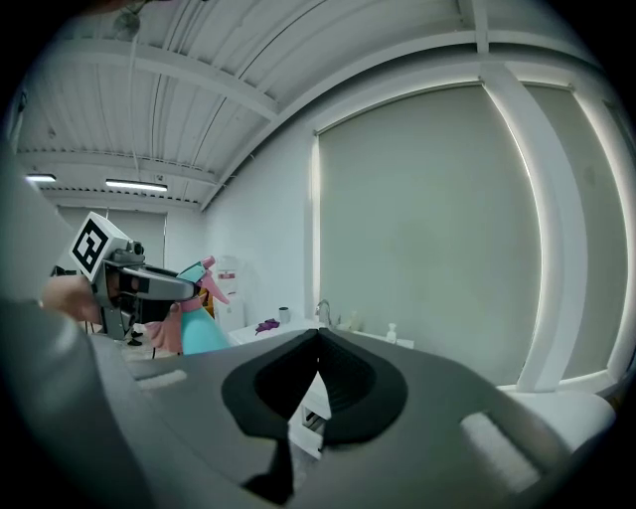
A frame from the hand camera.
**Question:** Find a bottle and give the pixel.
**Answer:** (x=196, y=320)

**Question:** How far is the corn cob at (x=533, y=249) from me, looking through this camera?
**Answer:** not found

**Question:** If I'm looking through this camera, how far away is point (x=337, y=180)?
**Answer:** 1.13 meters

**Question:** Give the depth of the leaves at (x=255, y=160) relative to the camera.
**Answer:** not in the image

